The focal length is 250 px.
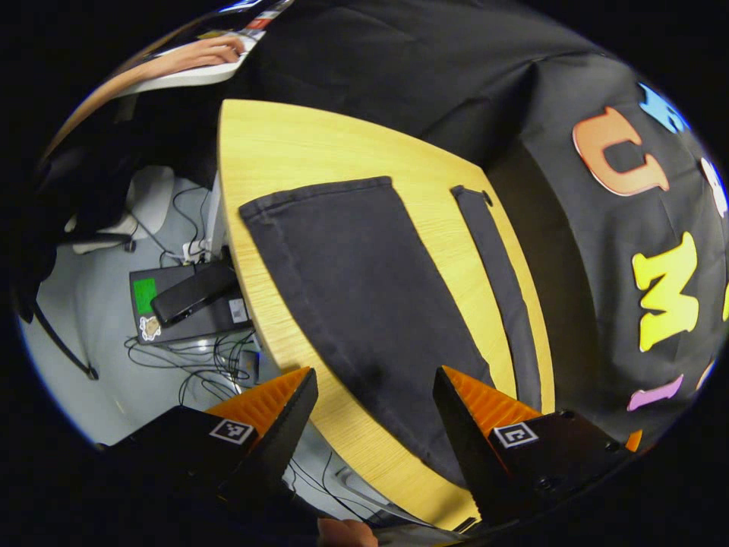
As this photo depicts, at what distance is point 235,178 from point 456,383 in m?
0.228

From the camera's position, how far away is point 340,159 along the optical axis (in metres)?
0.245

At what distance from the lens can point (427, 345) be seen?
0.770 ft

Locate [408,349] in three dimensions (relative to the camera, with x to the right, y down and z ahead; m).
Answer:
(0.041, 0.082, 0.218)

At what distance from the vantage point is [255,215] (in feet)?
0.546

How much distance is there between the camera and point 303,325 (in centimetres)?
16.9

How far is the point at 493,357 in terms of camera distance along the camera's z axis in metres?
0.322

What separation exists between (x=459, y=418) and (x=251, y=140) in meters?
0.286

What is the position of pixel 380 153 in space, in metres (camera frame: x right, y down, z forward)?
(0.018, -0.188, 0.299)

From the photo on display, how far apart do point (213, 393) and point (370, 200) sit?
771 millimetres

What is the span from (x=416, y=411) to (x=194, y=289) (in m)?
0.434

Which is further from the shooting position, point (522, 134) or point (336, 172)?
point (522, 134)

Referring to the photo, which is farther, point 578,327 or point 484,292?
point 578,327

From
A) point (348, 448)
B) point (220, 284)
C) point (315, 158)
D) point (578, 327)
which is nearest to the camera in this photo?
point (348, 448)

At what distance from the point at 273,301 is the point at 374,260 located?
10.5cm

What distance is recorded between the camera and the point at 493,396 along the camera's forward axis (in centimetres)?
9.4

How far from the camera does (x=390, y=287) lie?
0.754ft

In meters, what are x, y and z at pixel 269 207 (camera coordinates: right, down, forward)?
(-0.075, -0.058, 0.173)

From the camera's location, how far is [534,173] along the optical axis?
0.530 m

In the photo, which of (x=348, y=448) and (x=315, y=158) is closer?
(x=348, y=448)

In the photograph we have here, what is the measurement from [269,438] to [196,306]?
0.424 m

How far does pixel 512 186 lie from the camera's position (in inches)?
23.64

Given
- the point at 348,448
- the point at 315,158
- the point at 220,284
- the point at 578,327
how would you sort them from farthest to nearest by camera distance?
1. the point at 578,327
2. the point at 220,284
3. the point at 315,158
4. the point at 348,448
